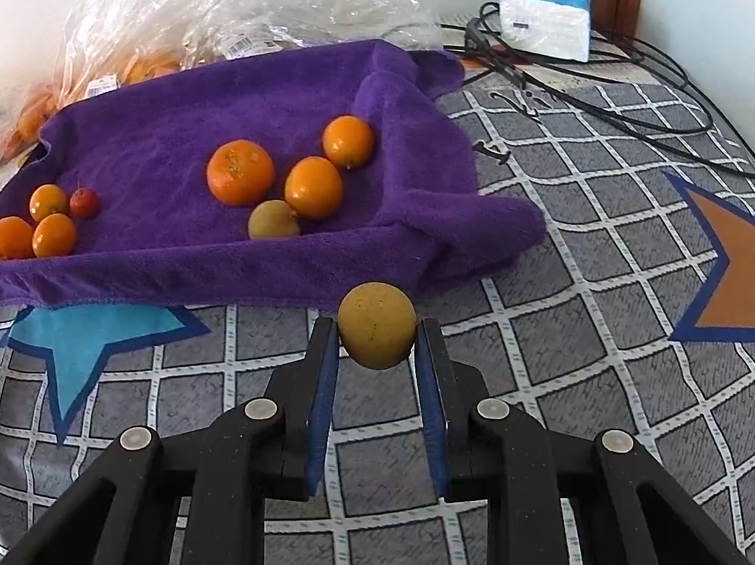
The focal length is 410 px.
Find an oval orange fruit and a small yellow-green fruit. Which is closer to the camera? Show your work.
Oval orange fruit: pixel (314, 183), depth ~ 21.4 cm
Small yellow-green fruit: pixel (377, 318), depth ~ 11.1 cm
Depths: 11.1 < 21.4
Answer: small yellow-green fruit
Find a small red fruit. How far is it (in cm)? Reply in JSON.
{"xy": [84, 204], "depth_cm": 24.2}
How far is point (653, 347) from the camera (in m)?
0.154
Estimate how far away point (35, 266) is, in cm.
18.4
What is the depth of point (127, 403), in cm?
16.4
